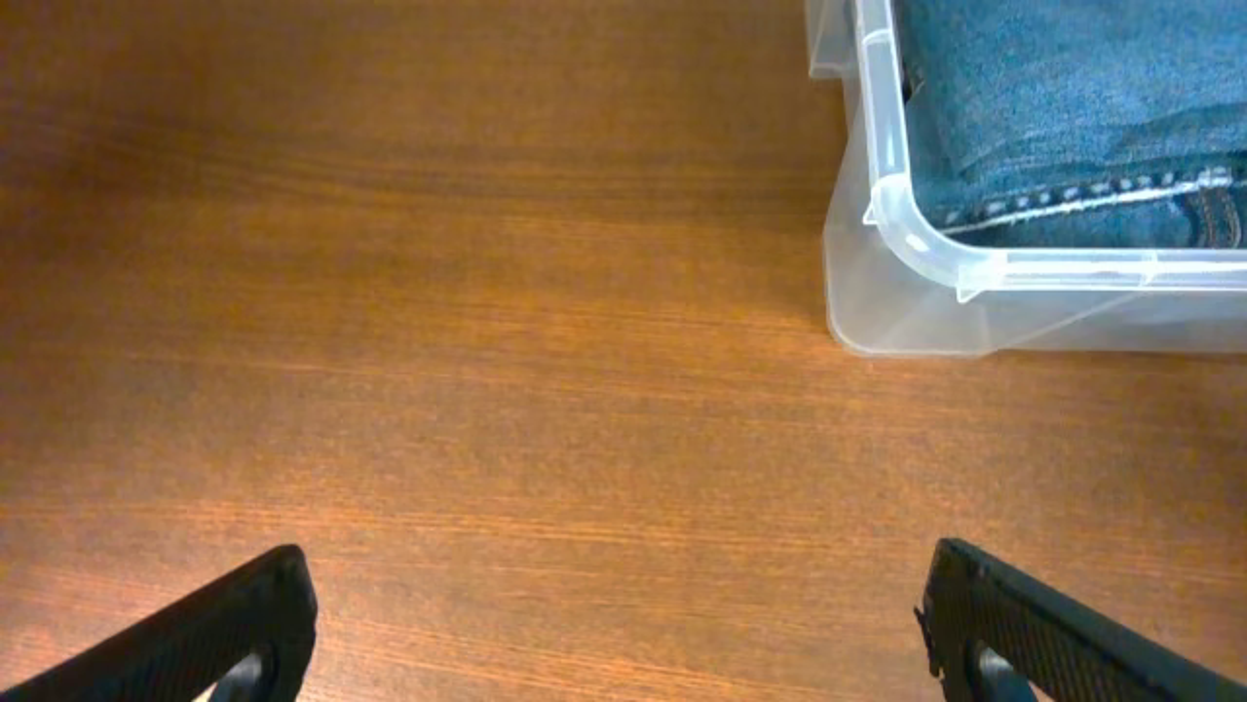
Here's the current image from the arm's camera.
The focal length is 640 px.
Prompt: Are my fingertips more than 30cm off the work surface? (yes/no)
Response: No.

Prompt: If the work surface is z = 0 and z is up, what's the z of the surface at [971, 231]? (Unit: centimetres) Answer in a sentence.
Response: Measured up from the work surface, the surface at [971, 231] is at 10cm.

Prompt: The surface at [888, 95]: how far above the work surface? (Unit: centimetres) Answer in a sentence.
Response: Measured up from the work surface, the surface at [888, 95] is at 13cm.

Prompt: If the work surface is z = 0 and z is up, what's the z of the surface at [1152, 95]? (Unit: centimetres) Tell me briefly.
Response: The surface at [1152, 95] is 13cm above the work surface.

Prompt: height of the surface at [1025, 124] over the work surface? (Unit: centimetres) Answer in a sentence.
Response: Relative to the work surface, the height of the surface at [1025, 124] is 13cm.

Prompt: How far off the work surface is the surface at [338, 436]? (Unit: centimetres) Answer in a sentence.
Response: Relative to the work surface, the height of the surface at [338, 436] is 0cm.

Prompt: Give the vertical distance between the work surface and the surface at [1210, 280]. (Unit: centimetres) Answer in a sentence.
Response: Measured up from the work surface, the surface at [1210, 280] is at 12cm.

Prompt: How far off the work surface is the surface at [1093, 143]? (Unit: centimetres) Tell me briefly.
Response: The surface at [1093, 143] is 13cm above the work surface.

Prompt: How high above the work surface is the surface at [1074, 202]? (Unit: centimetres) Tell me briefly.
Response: The surface at [1074, 202] is 11cm above the work surface.

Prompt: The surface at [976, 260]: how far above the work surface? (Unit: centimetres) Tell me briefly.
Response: The surface at [976, 260] is 13cm above the work surface.

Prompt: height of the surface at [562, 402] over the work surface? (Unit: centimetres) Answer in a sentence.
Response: Measured up from the work surface, the surface at [562, 402] is at 0cm.

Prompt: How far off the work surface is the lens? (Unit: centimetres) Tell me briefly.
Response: The camera is 31cm above the work surface.

